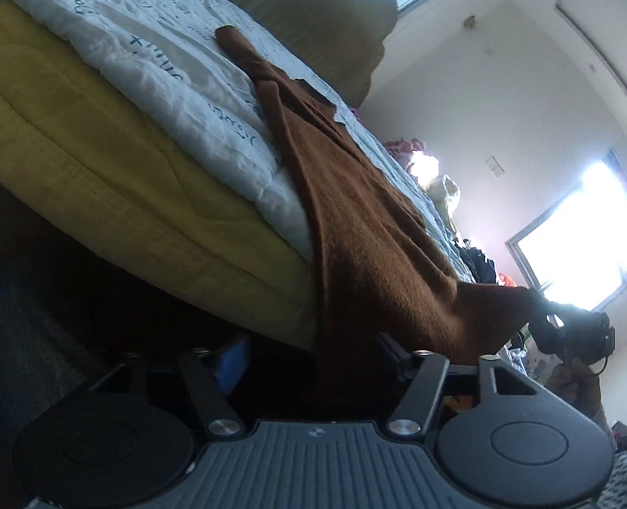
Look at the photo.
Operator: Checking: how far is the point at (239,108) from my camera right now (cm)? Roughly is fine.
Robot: 17 centimetres
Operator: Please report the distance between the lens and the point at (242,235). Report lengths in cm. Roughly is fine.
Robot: 15 centimetres
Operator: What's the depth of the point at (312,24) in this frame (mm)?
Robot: 1276 millimetres
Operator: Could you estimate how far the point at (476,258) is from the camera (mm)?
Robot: 1299 millimetres
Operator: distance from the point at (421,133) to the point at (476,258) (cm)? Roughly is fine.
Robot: 154 centimetres
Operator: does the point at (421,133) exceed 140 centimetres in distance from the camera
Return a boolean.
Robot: True
